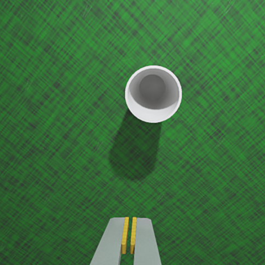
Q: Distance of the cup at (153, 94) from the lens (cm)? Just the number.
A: 41.7
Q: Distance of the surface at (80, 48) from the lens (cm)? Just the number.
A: 40.8
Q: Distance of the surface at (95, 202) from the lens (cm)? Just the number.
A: 49.3
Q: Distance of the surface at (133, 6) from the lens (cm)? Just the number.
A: 38.3
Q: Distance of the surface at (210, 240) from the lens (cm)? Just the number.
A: 50.1
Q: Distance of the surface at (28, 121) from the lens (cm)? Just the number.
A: 45.2
